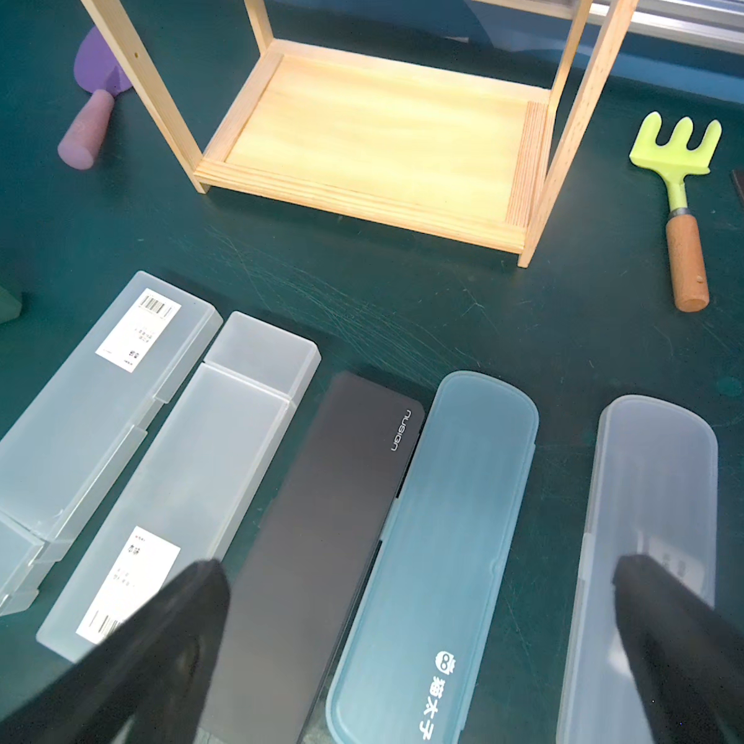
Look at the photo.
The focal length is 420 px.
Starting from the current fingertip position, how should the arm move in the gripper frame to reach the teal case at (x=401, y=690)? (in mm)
left by 6; down by 176; forward by 69
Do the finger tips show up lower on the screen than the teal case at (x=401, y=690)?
no
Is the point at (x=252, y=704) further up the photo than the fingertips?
no
